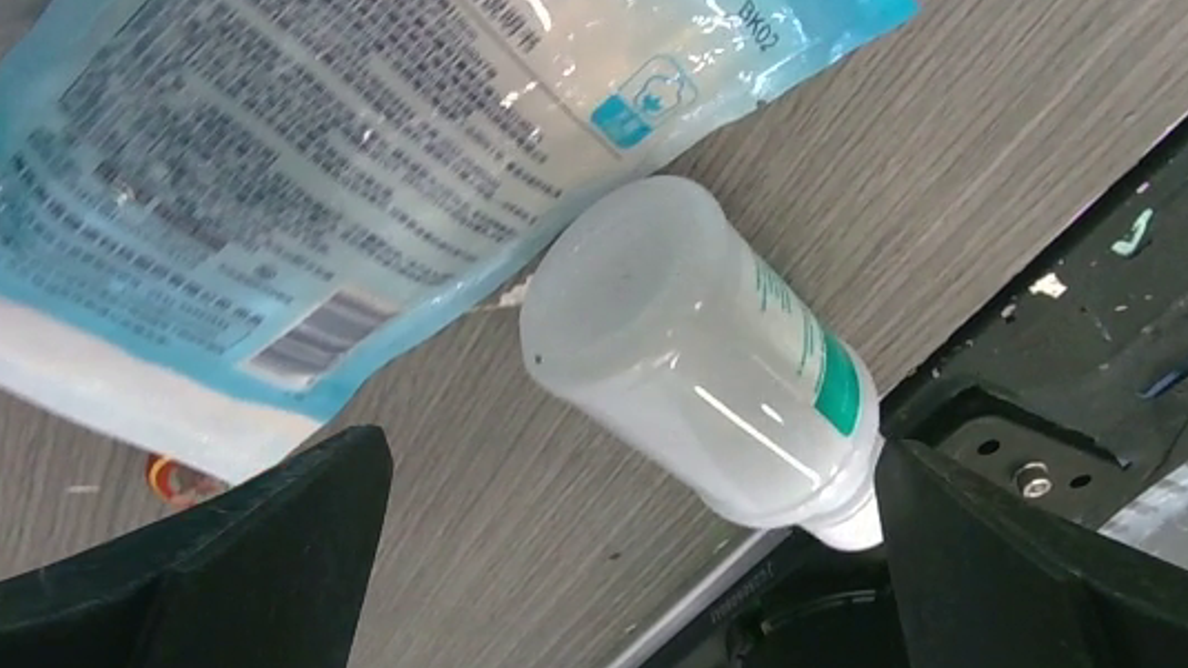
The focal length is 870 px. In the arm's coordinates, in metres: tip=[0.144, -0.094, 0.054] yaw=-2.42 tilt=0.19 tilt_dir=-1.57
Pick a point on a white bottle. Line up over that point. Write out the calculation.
White bottle: at (658, 322)
Where the gripper would land: (623, 408)
Offset right in the picture ≈ 0.007 m
Offset up in the picture ≈ 0.017 m
Picture right, in the arm's axes = (cos(yaw), sin(yaw)) = (cos(-2.42), sin(-2.42)) = (-0.751, -0.661)
Picture up, in the arm's axes = (-sin(yaw), cos(yaw)) = (0.661, -0.751)
Move = offset right × picture right + offset up × picture up = 0.007 × (-0.751, -0.661) + 0.017 × (0.661, -0.751) = (0.006, -0.017) m
New position = tip + move = (0.144, -0.094) + (0.006, -0.017) = (0.150, -0.111) m
Length of the move = √(0.006² + (-0.017)²) = 0.018 m
Already lined up (within 0.02 m)? 0.018 < 0.02, so yes
